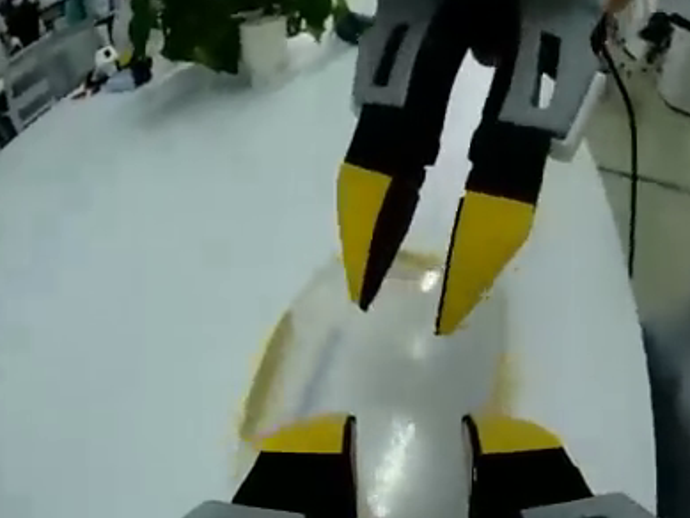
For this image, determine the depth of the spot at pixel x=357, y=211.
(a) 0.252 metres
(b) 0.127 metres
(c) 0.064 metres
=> (b)
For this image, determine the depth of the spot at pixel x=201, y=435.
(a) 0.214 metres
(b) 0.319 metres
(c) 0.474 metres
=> (a)
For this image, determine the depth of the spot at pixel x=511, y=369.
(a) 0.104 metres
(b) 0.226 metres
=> (b)
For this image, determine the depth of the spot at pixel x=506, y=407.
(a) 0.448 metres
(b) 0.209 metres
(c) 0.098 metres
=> (b)
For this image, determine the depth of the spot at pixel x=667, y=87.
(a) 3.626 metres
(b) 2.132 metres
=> (b)
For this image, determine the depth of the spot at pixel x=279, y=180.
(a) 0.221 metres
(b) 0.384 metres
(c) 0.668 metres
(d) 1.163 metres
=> (b)
